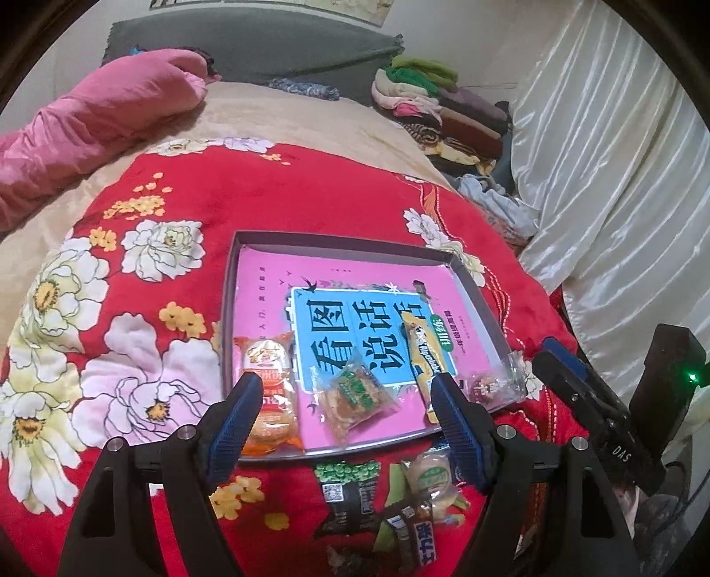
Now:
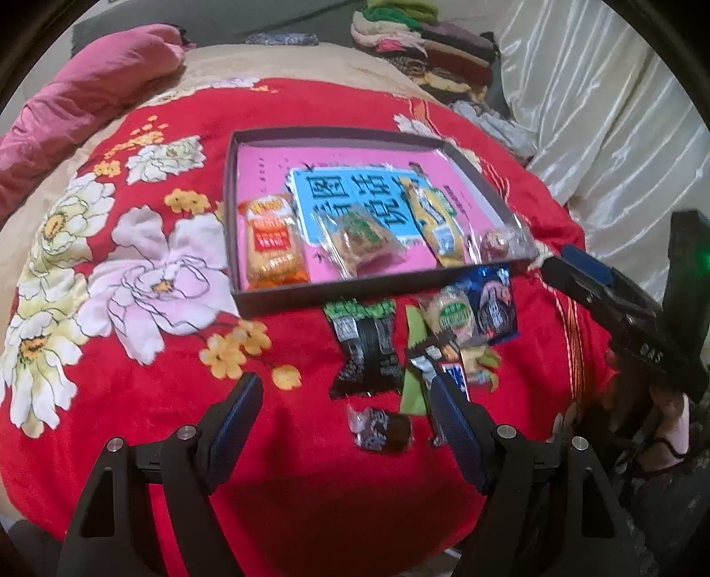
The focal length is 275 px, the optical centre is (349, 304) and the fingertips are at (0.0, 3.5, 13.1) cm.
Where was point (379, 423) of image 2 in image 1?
[353, 563]
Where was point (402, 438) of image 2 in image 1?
[371, 573]
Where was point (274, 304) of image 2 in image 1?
[269, 465]
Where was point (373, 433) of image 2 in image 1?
[348, 570]
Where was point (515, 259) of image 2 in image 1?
[503, 406]
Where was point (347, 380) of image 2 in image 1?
[330, 531]
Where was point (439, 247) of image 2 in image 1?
[430, 402]
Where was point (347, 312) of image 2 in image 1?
[335, 475]
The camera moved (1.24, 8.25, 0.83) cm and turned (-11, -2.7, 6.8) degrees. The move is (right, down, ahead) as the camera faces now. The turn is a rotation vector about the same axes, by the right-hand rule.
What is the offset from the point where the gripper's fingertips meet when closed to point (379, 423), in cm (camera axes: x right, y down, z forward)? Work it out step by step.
Same point in image 1: (353, 563)
Lens distortion: too large to triangulate
Estimated depth: about 15.0 cm
Right of the camera: about 1.7 cm
Down from the camera: about 7.0 cm
From the fingertips = (right, down, depth) - fingertips = (1.7, 7.0, 15.0) - (0.0, 3.5, 13.1) = (1.7, 3.5, 1.9) cm
Between the fingers? no
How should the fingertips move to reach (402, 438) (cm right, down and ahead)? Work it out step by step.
Same point in image 1: (371, 573)
Lens distortion: too large to triangulate
Estimated depth: about 14.9 cm
Right of the camera: about 3.2 cm
Down from the camera: about 8.1 cm
From the fingertips = (right, down, depth) - fingertips = (3.2, 8.1, 14.9) - (0.0, 3.5, 13.1) = (3.2, 4.6, 1.8) cm
Between the fingers? no
